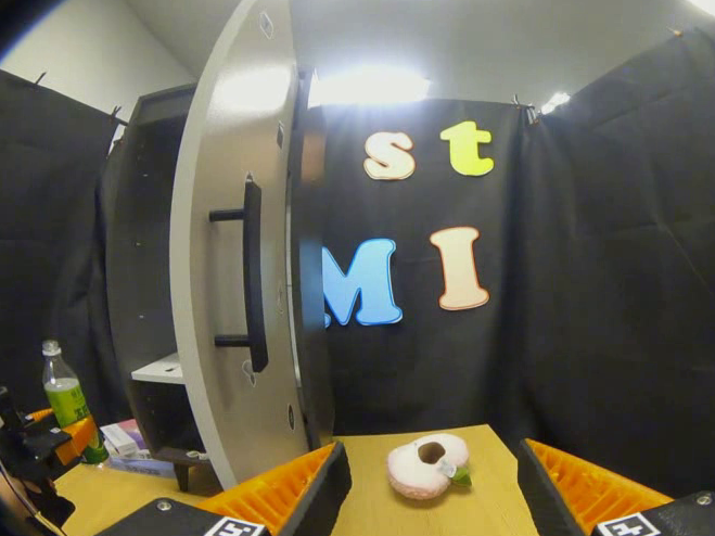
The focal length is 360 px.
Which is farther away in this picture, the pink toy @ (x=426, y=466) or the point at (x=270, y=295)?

the pink toy @ (x=426, y=466)

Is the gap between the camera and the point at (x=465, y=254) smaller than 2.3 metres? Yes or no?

yes

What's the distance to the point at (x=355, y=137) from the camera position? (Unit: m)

1.140 metres

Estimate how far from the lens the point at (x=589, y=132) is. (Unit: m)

0.731 metres

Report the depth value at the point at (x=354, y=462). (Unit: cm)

76.6 centimetres

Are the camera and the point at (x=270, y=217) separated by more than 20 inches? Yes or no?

no

